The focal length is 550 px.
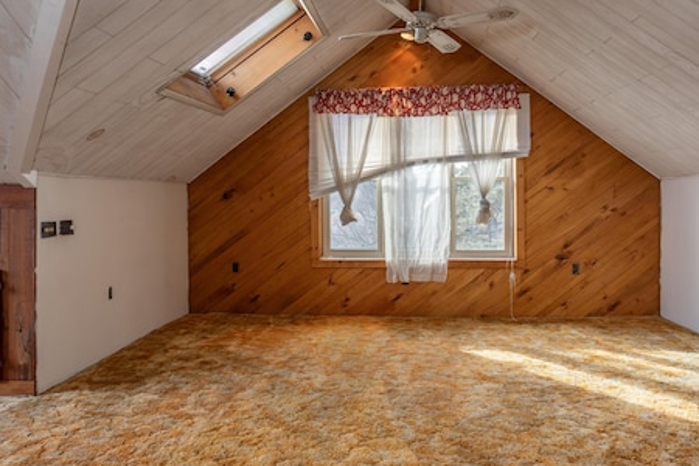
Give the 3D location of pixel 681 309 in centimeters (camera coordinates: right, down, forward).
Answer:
(305, 71, 485)

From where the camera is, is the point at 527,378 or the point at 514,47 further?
the point at 514,47

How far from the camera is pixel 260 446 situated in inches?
106

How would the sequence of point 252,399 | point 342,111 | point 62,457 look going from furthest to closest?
point 342,111 > point 252,399 > point 62,457

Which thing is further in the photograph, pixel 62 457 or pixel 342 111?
pixel 342 111

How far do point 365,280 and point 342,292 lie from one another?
0.89ft

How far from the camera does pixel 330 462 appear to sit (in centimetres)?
250

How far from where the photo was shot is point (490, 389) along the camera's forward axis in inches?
133

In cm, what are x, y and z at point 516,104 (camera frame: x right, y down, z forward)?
(164, -126, 522)

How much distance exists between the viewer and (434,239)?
5.37 meters

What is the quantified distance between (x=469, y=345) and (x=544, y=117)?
7.95ft

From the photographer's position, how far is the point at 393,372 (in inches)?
148

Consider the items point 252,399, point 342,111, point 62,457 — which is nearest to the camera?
point 62,457

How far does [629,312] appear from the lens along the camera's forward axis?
5.30 metres

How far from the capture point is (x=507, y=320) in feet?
17.3

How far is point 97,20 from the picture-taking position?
263 centimetres

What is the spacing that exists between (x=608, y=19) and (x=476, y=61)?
2.23m

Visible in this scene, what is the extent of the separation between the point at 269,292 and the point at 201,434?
9.47 feet

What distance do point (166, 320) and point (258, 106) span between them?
2.21 m

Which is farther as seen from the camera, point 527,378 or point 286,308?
point 286,308

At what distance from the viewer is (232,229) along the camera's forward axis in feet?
18.8

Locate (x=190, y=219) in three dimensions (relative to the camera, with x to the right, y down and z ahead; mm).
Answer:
(-1641, -142, 5788)

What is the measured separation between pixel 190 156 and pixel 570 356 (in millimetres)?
3671
